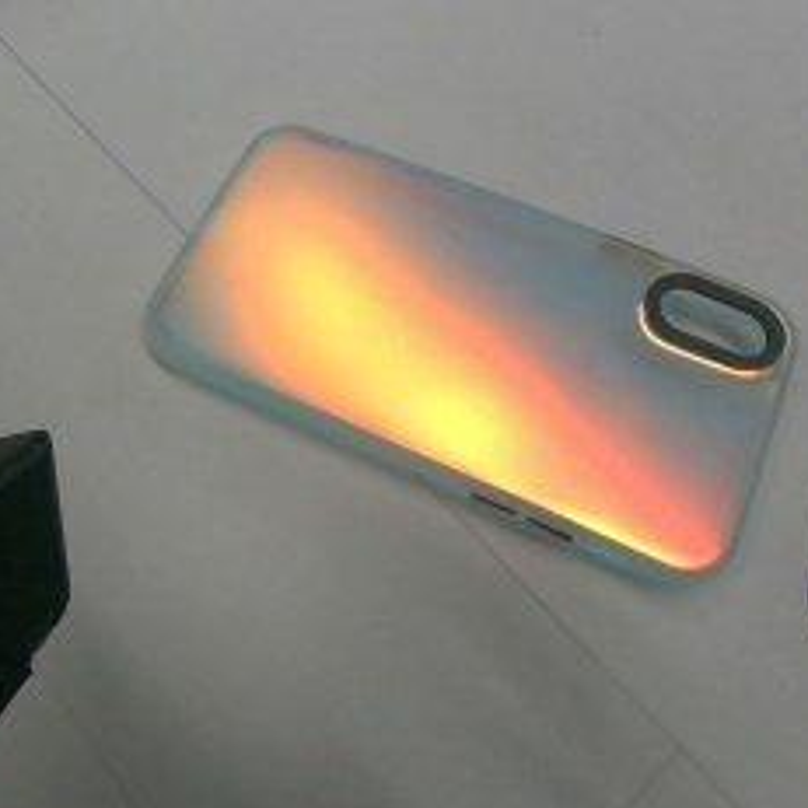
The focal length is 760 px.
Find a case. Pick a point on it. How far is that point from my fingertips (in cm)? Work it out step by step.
Where the fingertips would meet: pixel (426, 463), depth ≈ 11.2 cm
Case: pixel (466, 341), depth ≈ 19.0 cm
Forward = object depth - fingertip depth = 19.0 - 11.2 = 7.8 cm
Right of the fingertips ≈ 1.6 cm
Down from the fingertips ≈ -2.6 cm
Total distance = √(forward² + right² + down²) = √(7.8² + 1.6² + (-2.6)²) = 8.4 cm
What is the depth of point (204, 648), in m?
0.168
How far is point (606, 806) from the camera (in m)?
0.152
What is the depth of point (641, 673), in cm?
16.1
